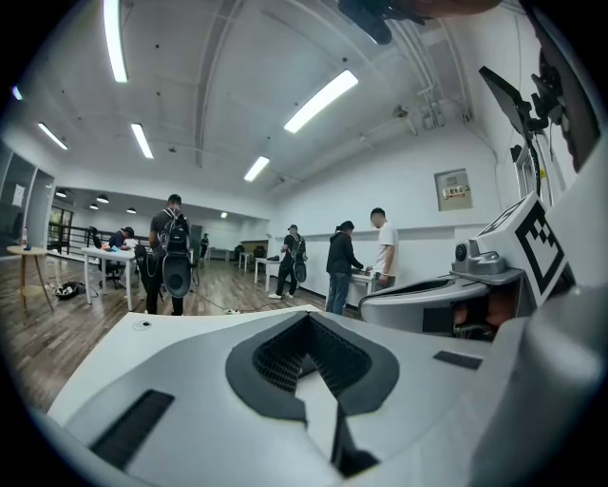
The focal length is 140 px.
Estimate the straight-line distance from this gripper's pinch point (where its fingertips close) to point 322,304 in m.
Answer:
2.90

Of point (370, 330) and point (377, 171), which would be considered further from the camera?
point (377, 171)

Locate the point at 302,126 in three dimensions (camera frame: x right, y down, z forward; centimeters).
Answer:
(-5.4, -171.2, 178.7)

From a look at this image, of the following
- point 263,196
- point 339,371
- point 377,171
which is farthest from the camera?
point 263,196

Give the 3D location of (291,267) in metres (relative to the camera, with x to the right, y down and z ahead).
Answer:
(-0.319, 0.551, 3.014)

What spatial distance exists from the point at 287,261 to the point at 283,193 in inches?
108.78

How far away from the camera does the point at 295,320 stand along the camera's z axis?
0.301 ft

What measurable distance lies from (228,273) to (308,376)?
16.264ft

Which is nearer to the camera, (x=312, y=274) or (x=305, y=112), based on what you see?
(x=305, y=112)

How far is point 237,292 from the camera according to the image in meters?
2.85

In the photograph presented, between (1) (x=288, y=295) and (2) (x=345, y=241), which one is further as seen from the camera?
(1) (x=288, y=295)

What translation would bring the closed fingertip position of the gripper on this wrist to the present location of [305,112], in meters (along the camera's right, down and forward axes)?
(-0.019, -1.797, 1.445)

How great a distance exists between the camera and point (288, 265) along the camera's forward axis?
9.844 ft

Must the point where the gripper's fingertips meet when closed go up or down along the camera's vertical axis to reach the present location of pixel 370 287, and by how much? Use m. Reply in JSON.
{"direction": "down", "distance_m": 0.568}

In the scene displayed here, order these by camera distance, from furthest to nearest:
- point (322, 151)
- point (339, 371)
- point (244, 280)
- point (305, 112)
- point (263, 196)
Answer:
point (263, 196), point (244, 280), point (322, 151), point (305, 112), point (339, 371)

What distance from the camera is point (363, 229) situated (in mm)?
2547

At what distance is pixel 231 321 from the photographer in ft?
1.48

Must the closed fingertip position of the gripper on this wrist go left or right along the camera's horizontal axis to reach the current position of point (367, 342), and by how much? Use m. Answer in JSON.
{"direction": "right", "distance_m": 0.021}

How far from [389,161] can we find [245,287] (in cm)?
408.3

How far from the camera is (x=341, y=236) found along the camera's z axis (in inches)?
80.95

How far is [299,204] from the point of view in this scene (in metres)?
4.06

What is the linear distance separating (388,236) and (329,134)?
230.9 centimetres

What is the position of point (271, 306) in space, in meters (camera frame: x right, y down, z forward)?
(-0.622, 1.156, 2.396)

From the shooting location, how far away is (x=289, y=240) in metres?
2.98

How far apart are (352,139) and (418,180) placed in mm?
1478

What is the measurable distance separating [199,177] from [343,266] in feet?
15.10

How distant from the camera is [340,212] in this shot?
2.98 metres
